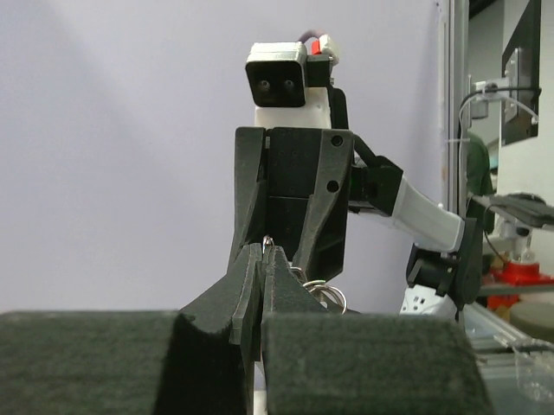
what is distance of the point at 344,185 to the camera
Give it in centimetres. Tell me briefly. Looks like 23.1 cm.
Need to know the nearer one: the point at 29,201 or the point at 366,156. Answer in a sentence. It looks like the point at 366,156 is nearer.
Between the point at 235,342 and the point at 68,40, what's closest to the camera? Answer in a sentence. It's the point at 235,342.
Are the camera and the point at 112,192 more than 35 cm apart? Yes.
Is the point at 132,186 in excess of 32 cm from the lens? Yes.
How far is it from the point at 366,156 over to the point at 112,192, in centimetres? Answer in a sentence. It comes to 56.0 cm.
